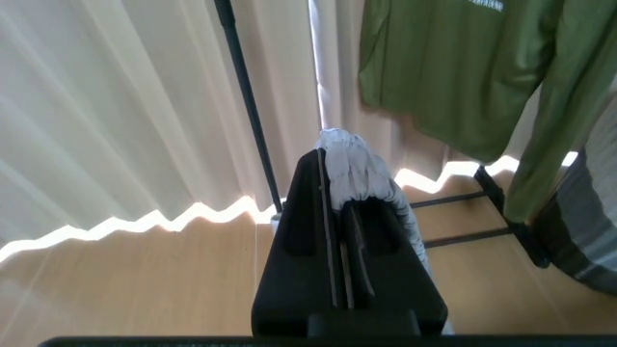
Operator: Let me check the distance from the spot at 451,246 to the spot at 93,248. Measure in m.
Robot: 1.292
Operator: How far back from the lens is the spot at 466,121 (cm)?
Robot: 68.6
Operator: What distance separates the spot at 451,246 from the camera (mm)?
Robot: 991
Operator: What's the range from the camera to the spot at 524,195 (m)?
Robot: 0.676
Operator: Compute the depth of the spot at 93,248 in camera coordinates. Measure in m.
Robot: 1.186
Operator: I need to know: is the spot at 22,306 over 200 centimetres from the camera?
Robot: Nope
